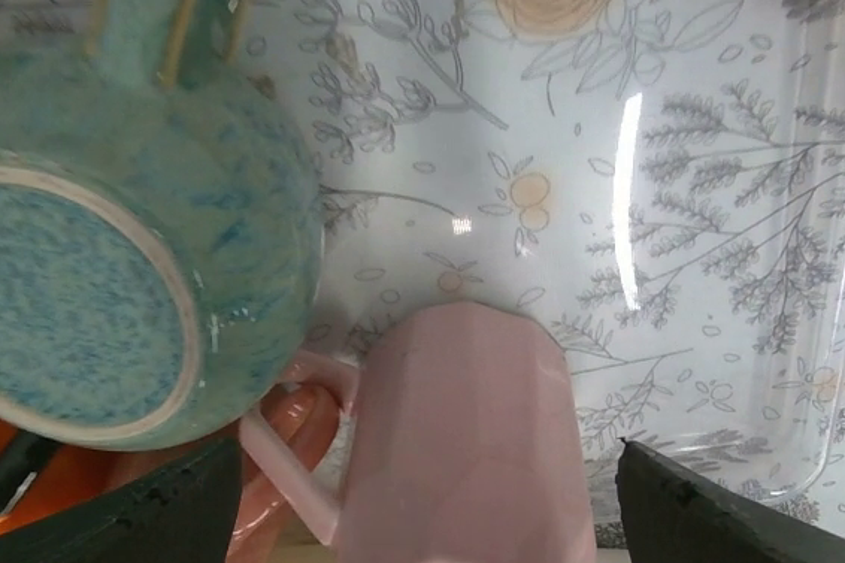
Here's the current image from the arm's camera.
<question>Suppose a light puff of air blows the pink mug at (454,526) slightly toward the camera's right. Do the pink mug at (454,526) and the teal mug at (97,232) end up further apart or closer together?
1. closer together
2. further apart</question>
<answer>2</answer>
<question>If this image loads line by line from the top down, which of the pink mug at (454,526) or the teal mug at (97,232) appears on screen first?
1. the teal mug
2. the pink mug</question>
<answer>1</answer>
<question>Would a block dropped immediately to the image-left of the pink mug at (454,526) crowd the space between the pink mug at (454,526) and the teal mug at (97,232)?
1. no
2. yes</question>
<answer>2</answer>
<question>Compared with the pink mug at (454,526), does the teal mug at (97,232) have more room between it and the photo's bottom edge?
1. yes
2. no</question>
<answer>1</answer>
